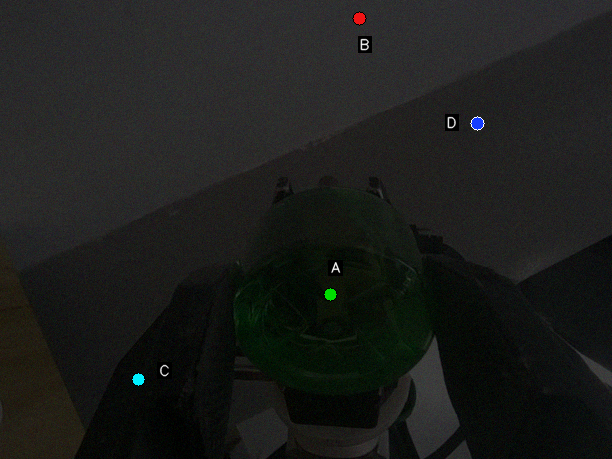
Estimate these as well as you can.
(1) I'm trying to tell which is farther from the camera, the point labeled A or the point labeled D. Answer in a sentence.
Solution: Between the point labeled A and the point labeled D, the one lying at greater depth is the point labeled D.
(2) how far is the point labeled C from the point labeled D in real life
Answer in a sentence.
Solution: The actual distance between the point labeled D and the point labeled C is close to 31.3 inches.
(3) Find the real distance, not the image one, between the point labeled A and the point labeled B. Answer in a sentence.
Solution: The point labeled B lies at a distance from the point labeled A of about 16.4 inches.
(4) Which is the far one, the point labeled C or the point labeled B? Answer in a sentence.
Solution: Given the point labeled C and the point labeled B, the farther one from the lens is the point labeled B.
